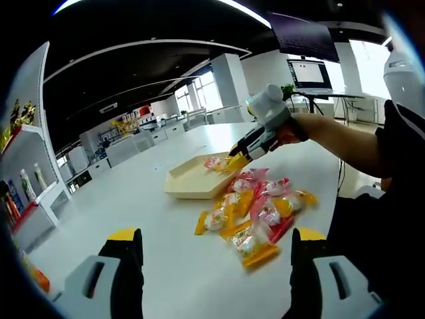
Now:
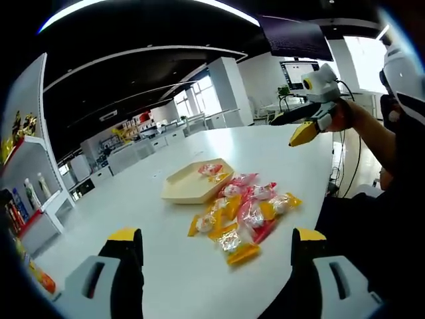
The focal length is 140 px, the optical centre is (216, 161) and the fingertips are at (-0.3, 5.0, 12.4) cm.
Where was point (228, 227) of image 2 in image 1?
[241, 224]
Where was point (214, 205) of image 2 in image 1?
[224, 200]
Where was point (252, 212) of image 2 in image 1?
[267, 208]
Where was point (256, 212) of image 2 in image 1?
[271, 208]
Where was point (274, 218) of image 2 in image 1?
[290, 216]
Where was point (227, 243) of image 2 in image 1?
[242, 243]
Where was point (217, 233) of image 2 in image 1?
[230, 231]
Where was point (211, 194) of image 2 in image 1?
[220, 189]
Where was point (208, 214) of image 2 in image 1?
[218, 210]
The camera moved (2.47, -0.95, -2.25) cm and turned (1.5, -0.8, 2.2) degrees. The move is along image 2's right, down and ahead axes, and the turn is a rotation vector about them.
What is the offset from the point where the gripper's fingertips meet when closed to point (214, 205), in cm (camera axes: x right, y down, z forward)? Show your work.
In image 1: (224, 200)
Lens distortion: small
With the camera's turn undone = (224, 200) rotated by (-1.5, 0.8, -2.2) degrees = (228, 204)
Shift in x = 228 - 214 = 14 px
Pixels from centre = 228 - 216 = 12 px
Depth = (focal length * move right - pixels from centre * move ahead) / shift = (140 * 2.47 - 12 * (-2.25)) / 14 = (345.8 - (-27)) / 14 = 372.8 / 14 = 26.6 cm
Right of the camera = (x - centre x) * depth / focal length = (214 - 216) * 26.6 / 140 = -0.4 cm
Down from the camera = (y - centre y) * depth / focal length = (205 - 161) * 26.6 / 140 = 8.4 cm
Offset = (right, down, depth) - fingertips = (-0.4, 8.4, 26.6) - (-0.3, 5.0, 12.4) = (-0.1, 3.4, 14.2) cm
Would closing now pinch that exact spot? no
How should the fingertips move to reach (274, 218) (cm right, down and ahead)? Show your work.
In image 1: (290, 216)
Lens distortion: too large to triangulate
Estimated depth ≈ 19.8 cm
Right of the camera ≈ 9.3 cm
Down from the camera ≈ 9.2 cm
Offset = (right, down, depth) - fingertips = (9.3, 9.2, 19.8) - (-0.3, 5.0, 12.4) = (9.6, 4.2, 7.4) cm
Would closing now pinch that exact spot? no
